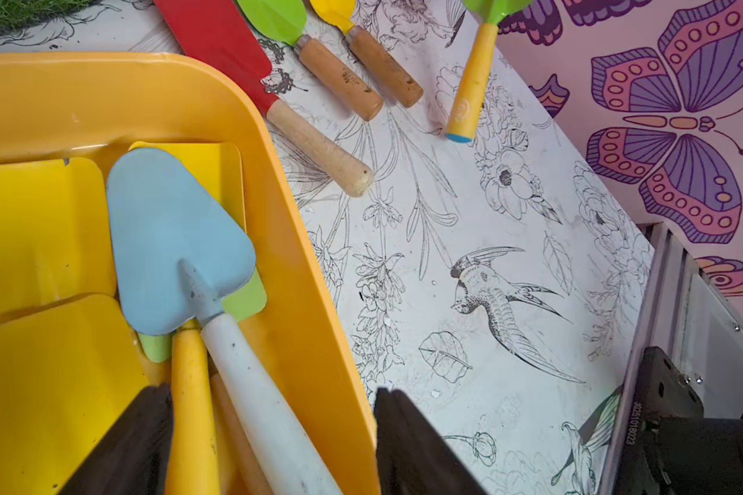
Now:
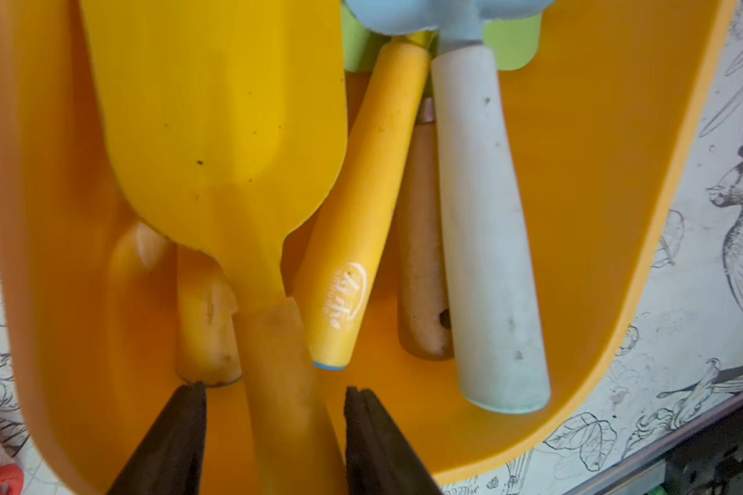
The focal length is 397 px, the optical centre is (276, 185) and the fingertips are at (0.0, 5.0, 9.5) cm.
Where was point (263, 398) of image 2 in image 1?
out of view
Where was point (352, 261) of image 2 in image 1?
out of view
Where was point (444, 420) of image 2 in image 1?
out of view
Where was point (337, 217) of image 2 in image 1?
[175, 473]
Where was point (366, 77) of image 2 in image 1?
[169, 362]
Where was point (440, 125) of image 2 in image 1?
[219, 371]
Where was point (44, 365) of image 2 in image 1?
out of view
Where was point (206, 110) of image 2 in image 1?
[46, 446]
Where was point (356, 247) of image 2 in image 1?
[193, 490]
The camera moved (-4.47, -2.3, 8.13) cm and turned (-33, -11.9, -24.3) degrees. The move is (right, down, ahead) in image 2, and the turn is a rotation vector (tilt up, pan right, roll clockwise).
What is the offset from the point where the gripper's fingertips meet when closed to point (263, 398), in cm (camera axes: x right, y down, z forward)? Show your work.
Match in image 1: out of view, so can't triangulate
Estimated depth ≈ 8.2 cm
Right of the camera ≈ -0.3 cm
Down from the camera ≈ 4.1 cm
From the fingertips = (right, down, depth) - fingertips = (-0.3, 4.1, 8.2) - (0.0, 5.0, 9.5) = (-0.3, -0.9, -1.3) cm
If I closed now, would that point be between the fingertips? maybe
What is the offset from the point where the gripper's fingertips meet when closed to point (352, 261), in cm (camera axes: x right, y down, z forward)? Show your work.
Match in image 1: out of view, so can't triangulate
Estimated depth ≈ 12.3 cm
Right of the camera ≈ 2.4 cm
Down from the camera ≈ 2.2 cm
From the fingertips = (right, down, depth) - fingertips = (2.4, 2.2, 12.3) - (0.0, 5.0, 9.5) = (2.4, -2.8, 2.8) cm
If I closed now, would that point be between the fingertips? no
